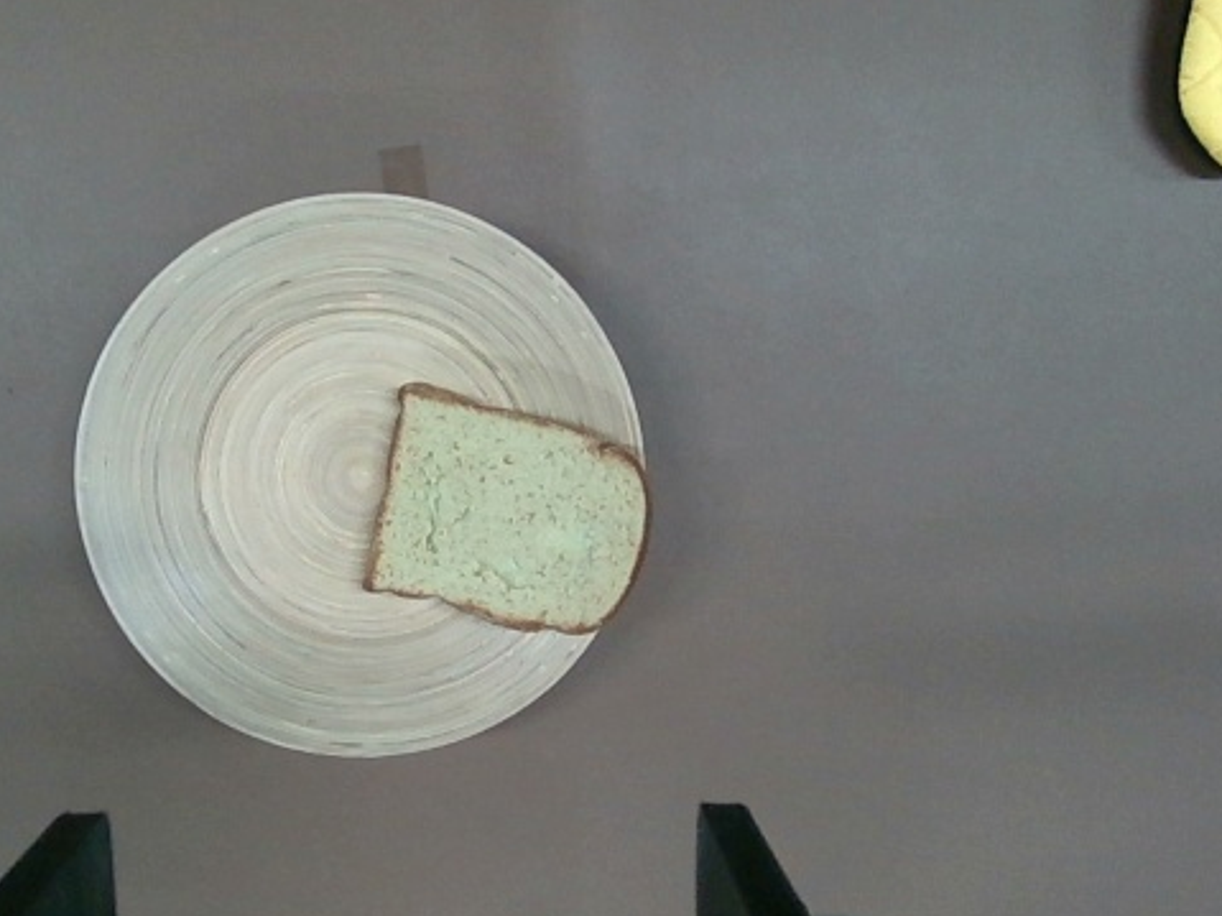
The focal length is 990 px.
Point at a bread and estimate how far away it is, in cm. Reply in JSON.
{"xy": [511, 511], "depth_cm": 51.8}
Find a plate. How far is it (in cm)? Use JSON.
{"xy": [241, 401], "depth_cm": 54.5}
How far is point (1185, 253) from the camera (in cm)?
54.2
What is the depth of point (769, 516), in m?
0.562
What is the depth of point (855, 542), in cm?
56.1
